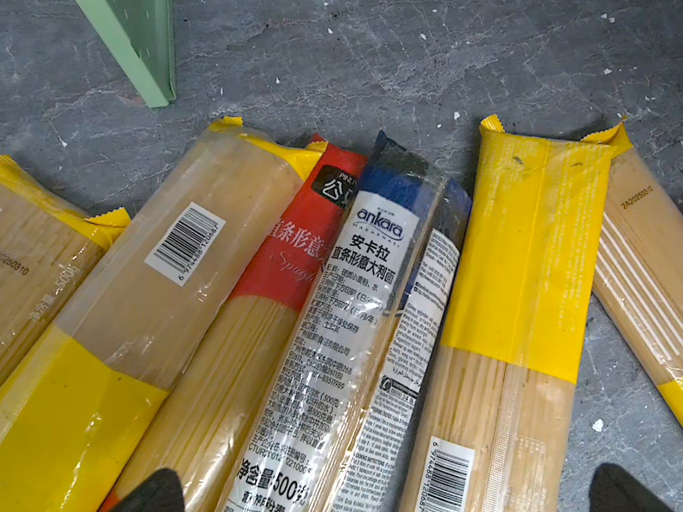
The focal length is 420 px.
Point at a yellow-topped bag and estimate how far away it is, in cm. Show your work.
Location: (14, 490)
Edges: (30, 352), (138, 439)
Size in the image = √((138 − 30)² + (439 − 352)²) = 139 px
Actual size ≈ 6.7 cm
Depth = focal length × actual size / size in the image = 420 × 6.7 / 139 = 20.2 cm
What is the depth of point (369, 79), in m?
0.311
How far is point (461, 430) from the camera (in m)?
0.224
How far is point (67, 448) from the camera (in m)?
0.194
